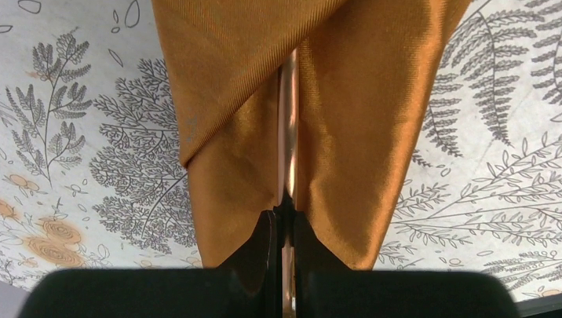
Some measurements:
- range to pixel (x=219, y=58): 102mm
- range to pixel (x=23, y=72): 147mm
- range to pixel (x=419, y=49): 95mm
